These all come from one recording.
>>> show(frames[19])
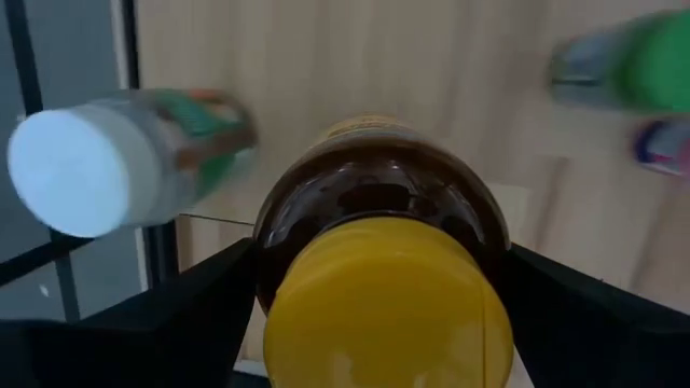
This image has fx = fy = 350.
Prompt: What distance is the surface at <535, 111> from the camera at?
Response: 245 mm.

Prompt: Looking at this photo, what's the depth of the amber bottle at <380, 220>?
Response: 77 mm.

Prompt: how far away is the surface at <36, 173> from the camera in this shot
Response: 119 mm.

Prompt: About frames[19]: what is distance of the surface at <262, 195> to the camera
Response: 238 mm.

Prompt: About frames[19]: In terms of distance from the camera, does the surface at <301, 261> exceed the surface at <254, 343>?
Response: No.

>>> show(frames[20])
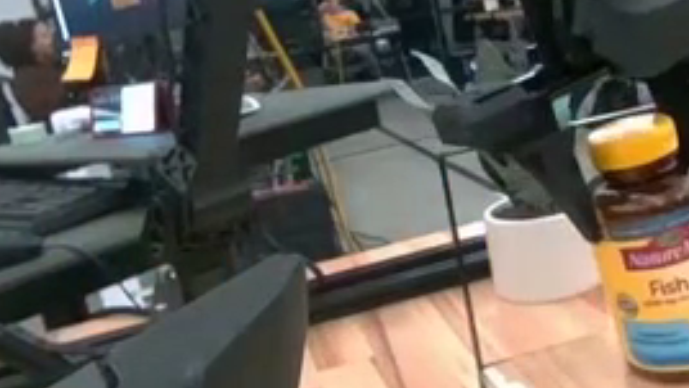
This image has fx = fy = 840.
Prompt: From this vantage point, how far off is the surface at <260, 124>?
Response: 1161 mm.

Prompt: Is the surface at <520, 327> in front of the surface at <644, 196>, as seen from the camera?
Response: No.

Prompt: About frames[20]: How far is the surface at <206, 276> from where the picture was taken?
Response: 754 mm.

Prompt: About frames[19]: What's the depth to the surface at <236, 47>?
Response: 210 mm.

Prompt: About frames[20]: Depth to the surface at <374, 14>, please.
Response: 4640 mm.

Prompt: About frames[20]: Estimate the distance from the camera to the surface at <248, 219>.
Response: 756 mm.

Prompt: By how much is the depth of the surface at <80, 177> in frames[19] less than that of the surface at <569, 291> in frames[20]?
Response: 582 mm.

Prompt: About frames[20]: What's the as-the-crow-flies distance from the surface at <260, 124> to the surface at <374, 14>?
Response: 3608 mm.

